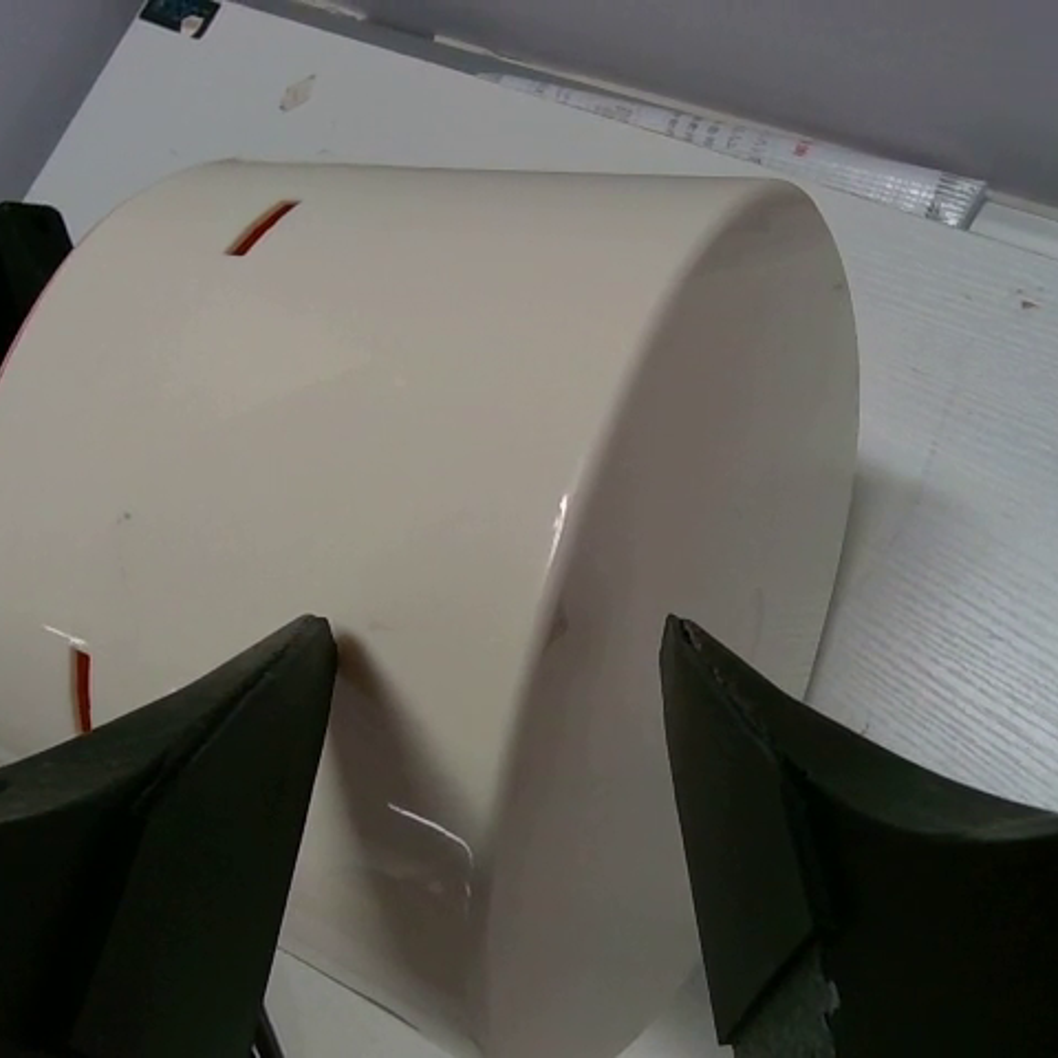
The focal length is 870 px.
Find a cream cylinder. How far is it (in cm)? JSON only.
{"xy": [492, 419], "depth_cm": 14.8}
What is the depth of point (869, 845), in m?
0.060
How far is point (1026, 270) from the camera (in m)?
0.354
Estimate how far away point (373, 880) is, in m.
0.152
